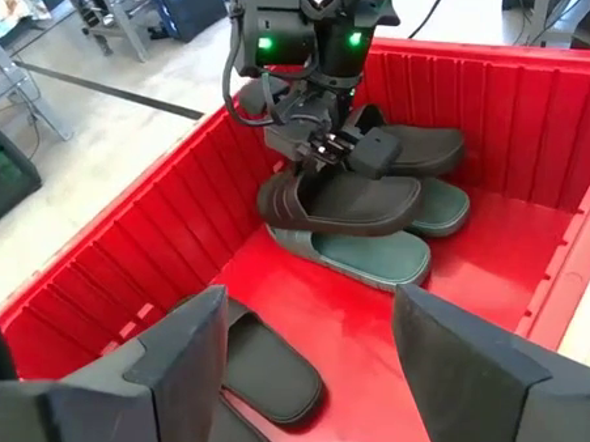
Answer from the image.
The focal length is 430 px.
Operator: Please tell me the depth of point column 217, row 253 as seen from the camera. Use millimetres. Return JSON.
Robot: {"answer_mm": 608}
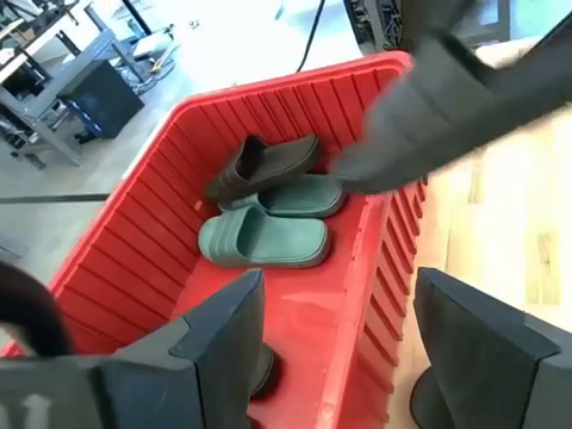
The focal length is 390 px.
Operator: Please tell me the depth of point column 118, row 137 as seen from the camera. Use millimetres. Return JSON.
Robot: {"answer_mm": 3412}
